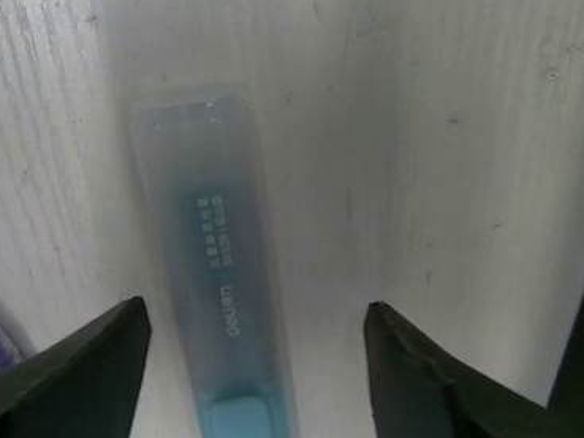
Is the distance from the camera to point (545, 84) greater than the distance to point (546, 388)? No
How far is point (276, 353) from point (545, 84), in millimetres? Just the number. 89
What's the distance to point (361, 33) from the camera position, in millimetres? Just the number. 130
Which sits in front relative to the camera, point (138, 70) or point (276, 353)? point (138, 70)
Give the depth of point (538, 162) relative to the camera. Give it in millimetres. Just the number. 147
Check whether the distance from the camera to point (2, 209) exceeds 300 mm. No
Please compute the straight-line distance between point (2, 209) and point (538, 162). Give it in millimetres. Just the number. 124
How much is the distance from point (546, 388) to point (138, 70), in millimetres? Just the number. 142
